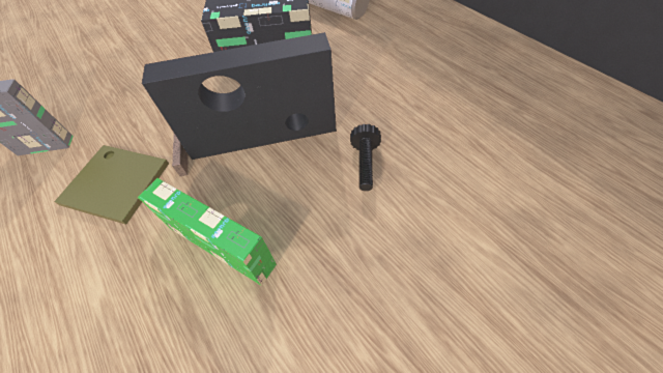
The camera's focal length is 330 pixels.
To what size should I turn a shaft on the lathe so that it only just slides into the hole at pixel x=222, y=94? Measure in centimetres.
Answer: 5
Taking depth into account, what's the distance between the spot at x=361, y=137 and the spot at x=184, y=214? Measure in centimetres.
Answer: 21
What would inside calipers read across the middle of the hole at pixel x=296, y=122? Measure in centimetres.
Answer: 3
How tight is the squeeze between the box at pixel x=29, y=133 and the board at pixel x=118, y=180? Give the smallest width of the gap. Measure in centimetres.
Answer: 5
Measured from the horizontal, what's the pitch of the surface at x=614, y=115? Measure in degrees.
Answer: 0
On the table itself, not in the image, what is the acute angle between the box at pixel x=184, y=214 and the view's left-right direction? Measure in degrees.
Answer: 31
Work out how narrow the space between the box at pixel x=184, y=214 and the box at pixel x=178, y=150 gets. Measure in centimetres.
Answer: 5
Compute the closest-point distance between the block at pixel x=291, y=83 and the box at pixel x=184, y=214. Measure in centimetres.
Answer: 8
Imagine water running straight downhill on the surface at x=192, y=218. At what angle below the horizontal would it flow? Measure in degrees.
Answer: 0
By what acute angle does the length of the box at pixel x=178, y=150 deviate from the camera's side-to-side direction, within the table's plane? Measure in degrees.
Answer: 77
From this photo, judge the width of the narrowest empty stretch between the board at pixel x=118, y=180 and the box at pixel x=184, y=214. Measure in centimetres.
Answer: 5
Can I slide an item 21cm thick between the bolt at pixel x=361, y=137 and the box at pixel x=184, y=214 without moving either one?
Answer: no
